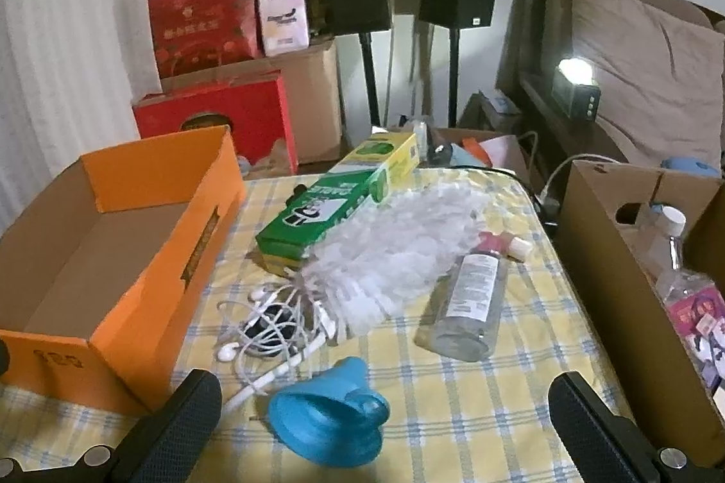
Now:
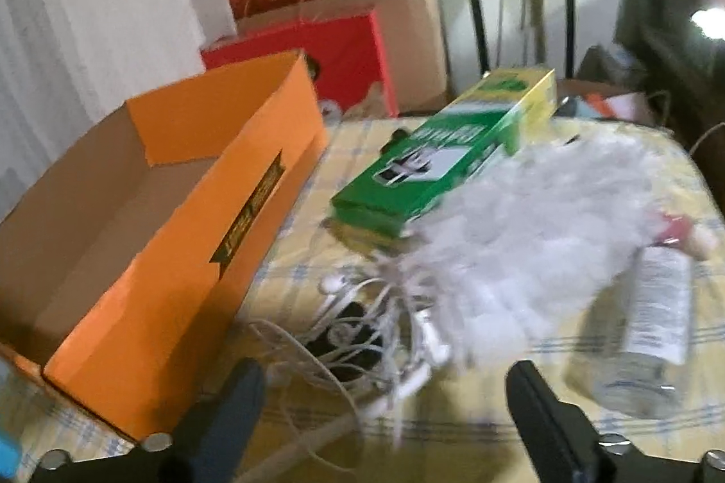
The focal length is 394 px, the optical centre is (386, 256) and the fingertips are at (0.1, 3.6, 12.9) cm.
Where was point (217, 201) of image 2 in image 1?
[183, 241]
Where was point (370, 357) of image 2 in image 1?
[289, 330]
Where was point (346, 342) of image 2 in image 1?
[271, 324]
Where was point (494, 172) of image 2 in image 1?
[362, 214]
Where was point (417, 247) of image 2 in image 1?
[312, 262]
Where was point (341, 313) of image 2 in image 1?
[266, 311]
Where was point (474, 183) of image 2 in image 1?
[348, 222]
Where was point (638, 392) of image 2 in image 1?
[461, 342]
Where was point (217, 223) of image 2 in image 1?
[183, 255]
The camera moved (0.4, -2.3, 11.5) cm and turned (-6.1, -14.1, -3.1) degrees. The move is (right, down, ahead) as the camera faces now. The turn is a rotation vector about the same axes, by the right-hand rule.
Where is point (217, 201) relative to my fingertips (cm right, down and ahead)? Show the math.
Match in image 1: (183, 241)
Lens distortion: too large to triangulate
Estimated depth: about 18.6 cm
Right of the camera: about -8.6 cm
Down from the camera: about -2.8 cm
Offset = (right, down, depth) - fingertips = (-8.6, -2.8, 18.6) - (0.1, 3.6, 12.9) = (-8.7, -6.4, 5.7) cm
Would closing now pinch that exact spot? no
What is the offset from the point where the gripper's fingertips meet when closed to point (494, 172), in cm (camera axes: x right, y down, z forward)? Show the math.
Match in image 1: (362, 214)
Lens distortion: too large to triangulate
Estimated depth: about 20.0 cm
Right of the camera: about 5.7 cm
Down from the camera: about -4.5 cm
Offset = (right, down, depth) - fingertips = (5.7, -4.5, 20.0) - (0.1, 3.6, 12.9) = (5.6, -8.1, 7.1) cm
Would closing now pinch that exact spot? no
